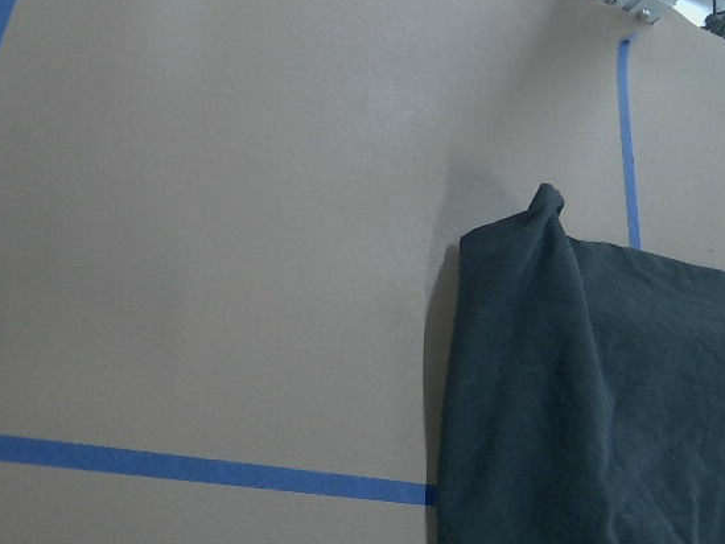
**Question:** Would you say the small peak seen at column 547, row 201 or pixel column 64, row 198 is farther from the camera?
**Answer:** the small peak seen at column 547, row 201

**Question:** How far away does pixel column 524, row 256 sit from the point where this was shot?
**Answer:** 13.3 inches

**Question:** Tell me the distance from the viewpoint to pixel column 700, row 266.
**Answer:** 17.1 inches

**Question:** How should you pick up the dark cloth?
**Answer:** Pinch a raised fold gently

**Question:** Compare pixel column 337, row 130 with pixel column 163, row 514: which one is closer to the camera?
**Answer:** pixel column 163, row 514

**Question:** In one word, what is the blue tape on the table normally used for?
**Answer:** Marking

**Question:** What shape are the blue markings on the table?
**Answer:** They are long, narrow, straight strips.

